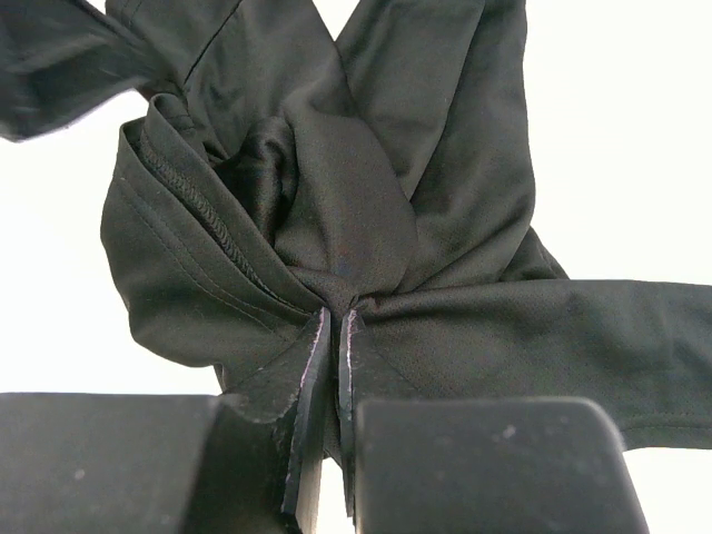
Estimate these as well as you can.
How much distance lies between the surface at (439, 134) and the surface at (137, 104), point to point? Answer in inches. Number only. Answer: 7.2
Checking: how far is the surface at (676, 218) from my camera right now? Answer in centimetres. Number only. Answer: 22.3
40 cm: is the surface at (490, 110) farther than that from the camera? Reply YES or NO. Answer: NO
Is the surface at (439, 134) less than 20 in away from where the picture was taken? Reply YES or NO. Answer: YES
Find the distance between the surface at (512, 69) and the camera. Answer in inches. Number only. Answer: 8.3
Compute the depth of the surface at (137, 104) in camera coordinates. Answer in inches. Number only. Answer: 10.2
